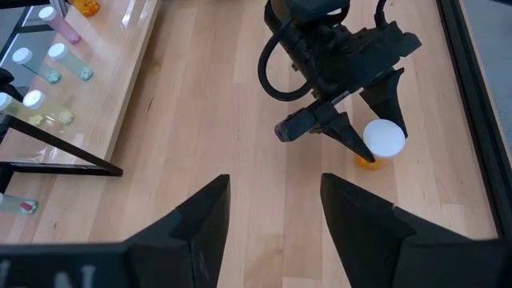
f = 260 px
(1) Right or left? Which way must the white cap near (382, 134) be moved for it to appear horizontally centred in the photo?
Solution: Left
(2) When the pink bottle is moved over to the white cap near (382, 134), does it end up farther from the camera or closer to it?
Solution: Closer
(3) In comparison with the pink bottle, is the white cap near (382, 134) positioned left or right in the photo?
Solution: Right
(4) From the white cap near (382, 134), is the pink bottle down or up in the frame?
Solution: Up
